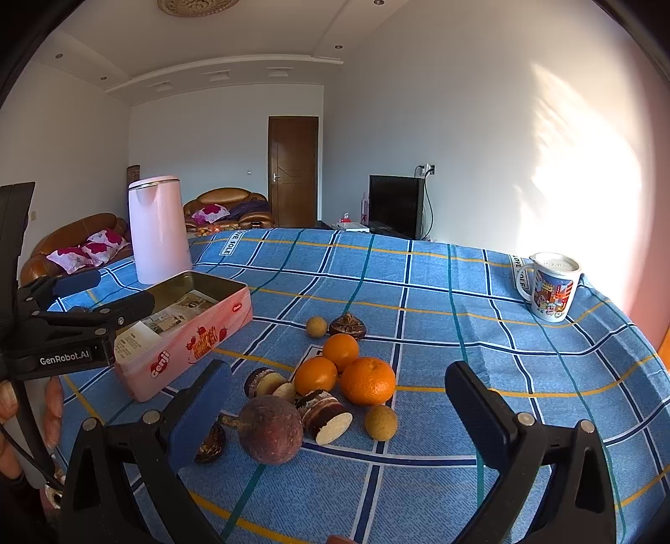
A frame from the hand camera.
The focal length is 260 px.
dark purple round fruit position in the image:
[270, 429]
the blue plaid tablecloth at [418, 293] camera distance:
408 millimetres
